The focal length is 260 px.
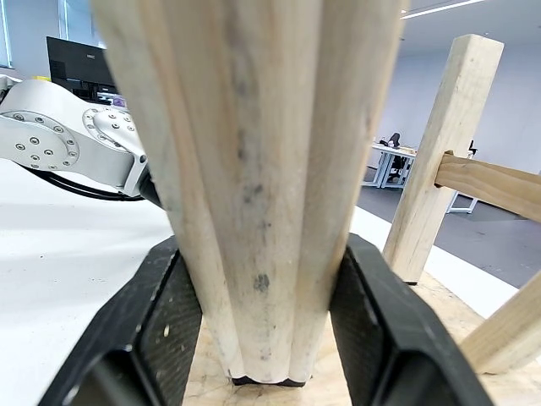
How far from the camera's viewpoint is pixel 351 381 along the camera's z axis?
6.3 cm

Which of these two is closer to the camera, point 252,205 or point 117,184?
point 252,205

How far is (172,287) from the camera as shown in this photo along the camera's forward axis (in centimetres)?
6.3

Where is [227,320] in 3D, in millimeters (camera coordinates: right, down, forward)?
(-12, 31, 80)

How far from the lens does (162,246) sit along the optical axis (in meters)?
0.068

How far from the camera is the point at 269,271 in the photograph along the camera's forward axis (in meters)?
0.079

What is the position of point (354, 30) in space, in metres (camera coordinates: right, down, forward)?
(0.022, -0.047, 0.064)

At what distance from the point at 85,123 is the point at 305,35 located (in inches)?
9.15

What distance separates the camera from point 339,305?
0.227ft

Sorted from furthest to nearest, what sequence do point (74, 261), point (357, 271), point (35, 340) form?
point (74, 261) > point (35, 340) > point (357, 271)

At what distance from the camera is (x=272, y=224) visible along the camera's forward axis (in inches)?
2.71

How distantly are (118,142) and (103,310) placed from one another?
0.214 metres

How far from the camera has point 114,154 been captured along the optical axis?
8.99 inches

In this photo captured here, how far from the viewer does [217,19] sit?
0.212 feet

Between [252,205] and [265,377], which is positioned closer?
[252,205]

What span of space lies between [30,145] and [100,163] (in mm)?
51

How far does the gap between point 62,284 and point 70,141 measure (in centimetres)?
13.5
